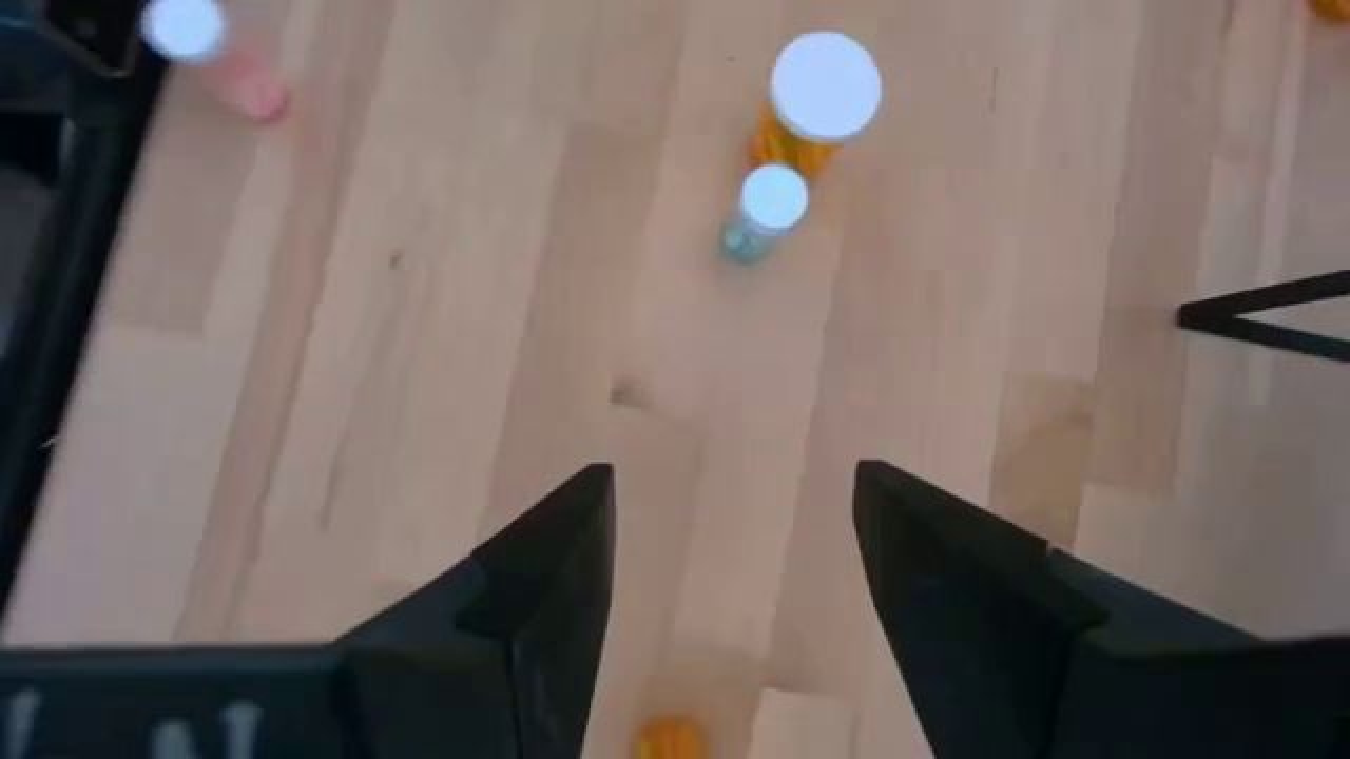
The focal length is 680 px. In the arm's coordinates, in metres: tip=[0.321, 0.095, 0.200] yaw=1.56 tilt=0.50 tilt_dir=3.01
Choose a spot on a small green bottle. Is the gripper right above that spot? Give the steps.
Small green bottle: at (762, 216)
Going straight down, the gripper lands at: (669, 476)
Offset right in the image: about 0.033 m
Offset up in the image: about 0.103 m
Image right, in the arm's axes = (cos(yaw), sin(yaw)) = (cos(1.56), sin(1.56)) = (0.011, 1.000)
Image up, in the arm's axes = (-sin(yaw), cos(yaw)) = (-1.000, 0.011)
Move = offset right * image right + offset up * image up = 0.033 * (0.011, 1.000) + 0.103 * (-1.000, 0.011) = (-0.103, 0.034) m
New position = tip + move = (0.321, 0.095) + (-0.103, 0.034) = (0.218, 0.129) m
Distance to move = sqrt((-0.103)^2 + 0.034^2) = 0.108 m
Lined up (within 0.02 m)? 0.108 >= 0.02, so no
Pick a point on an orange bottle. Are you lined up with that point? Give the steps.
Orange bottle: at (813, 110)
Going straight down, the gripper lands at: (669, 476)
Offset right in the image: about 0.052 m
Offset up in the image: about 0.146 m
Image right, in the arm's axes = (cos(yaw), sin(yaw)) = (cos(1.56), sin(1.56)) = (0.011, 1.000)
Image up, in the arm's axes = (-sin(yaw), cos(yaw)) = (-1.000, 0.011)
Move = offset right * image right + offset up * image up = 0.052 * (0.011, 1.000) + 0.146 * (-1.000, 0.011) = (-0.145, 0.054) m
New position = tip + move = (0.321, 0.095) + (-0.145, 0.054) = (0.176, 0.149) m
Distance to move = sqrt((-0.145)^2 + 0.054^2) = 0.155 m
Lined up (within 0.02 m)? 0.155 >= 0.02, so no
